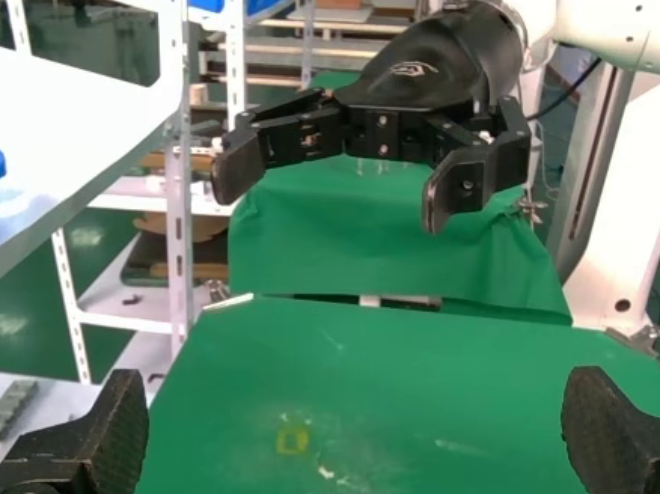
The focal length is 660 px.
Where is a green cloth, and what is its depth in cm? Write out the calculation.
Pixel: (330, 238)
Edges: (232, 218), (543, 248)
Apparent span = √((543 - 232)² + (248 - 218)²) = 312 px
Real span ≈ 63.3 cm
Depth = focal length × real span / apparent span = 660 × 63.3 / 312 = 133.9 cm
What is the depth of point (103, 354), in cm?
217.4
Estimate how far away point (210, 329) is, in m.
0.83
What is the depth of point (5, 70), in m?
0.65
